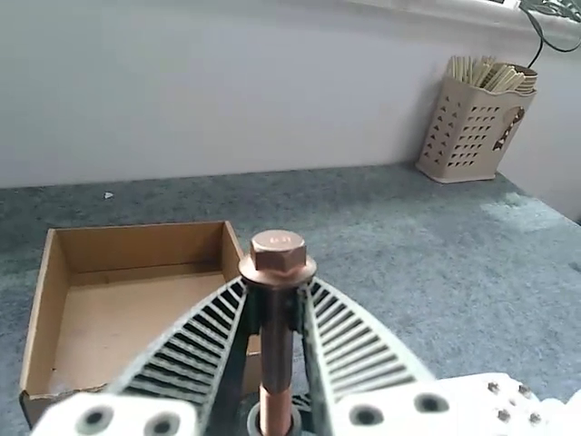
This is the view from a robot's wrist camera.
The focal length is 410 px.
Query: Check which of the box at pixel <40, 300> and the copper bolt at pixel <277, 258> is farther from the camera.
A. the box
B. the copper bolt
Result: A
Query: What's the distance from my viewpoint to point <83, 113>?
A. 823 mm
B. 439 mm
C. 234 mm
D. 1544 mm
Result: B
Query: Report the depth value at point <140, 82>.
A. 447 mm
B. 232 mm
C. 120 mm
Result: A
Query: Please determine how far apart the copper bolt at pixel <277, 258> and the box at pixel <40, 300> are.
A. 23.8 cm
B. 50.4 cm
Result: A
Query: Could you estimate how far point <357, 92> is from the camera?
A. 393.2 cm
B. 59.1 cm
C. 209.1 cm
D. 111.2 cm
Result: B
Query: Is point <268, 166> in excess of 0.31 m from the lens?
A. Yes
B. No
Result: A
